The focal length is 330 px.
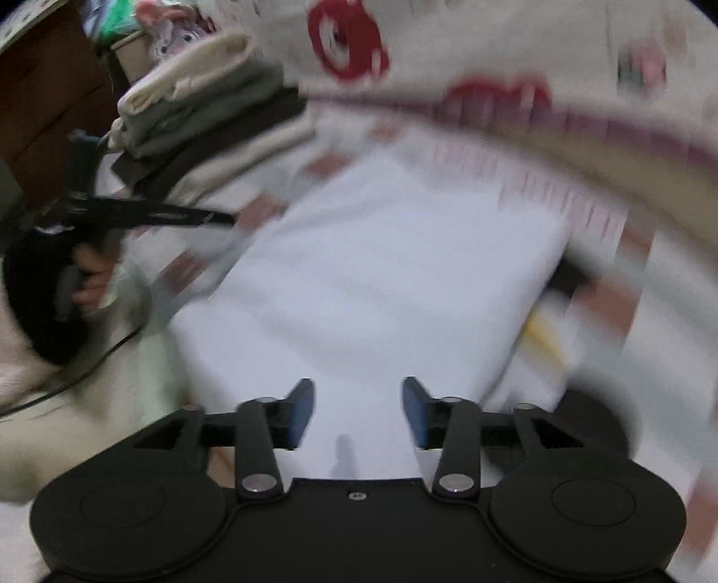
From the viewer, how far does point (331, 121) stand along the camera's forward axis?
0.585 meters

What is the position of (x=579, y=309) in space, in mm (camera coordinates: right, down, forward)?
(214, -3, 272)

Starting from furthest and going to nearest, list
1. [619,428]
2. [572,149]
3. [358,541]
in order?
[572,149] > [619,428] > [358,541]

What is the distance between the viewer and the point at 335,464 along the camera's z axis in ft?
0.738

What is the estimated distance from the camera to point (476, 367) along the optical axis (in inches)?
9.75

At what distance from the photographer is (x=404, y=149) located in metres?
0.478

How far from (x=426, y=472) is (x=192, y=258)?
0.375 metres

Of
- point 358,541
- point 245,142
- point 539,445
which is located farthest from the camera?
point 245,142

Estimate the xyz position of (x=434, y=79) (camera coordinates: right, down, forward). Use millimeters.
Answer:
(131, -393, 454)

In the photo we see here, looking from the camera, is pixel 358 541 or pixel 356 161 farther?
pixel 356 161

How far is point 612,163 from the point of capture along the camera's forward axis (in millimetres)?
327

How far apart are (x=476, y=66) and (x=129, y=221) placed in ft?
1.648

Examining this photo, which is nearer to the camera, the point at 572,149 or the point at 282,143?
the point at 572,149

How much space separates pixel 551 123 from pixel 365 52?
381 mm

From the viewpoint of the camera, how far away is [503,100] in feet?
1.304

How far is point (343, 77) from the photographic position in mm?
598

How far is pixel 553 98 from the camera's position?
1.100 ft

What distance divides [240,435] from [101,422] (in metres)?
0.256

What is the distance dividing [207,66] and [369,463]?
1.746ft

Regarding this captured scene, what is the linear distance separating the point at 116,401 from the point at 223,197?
1.175 feet

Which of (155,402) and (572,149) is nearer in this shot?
(155,402)

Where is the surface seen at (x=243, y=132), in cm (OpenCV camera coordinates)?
(-18.6, -29.7, 47.3)

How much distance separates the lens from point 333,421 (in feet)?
0.803
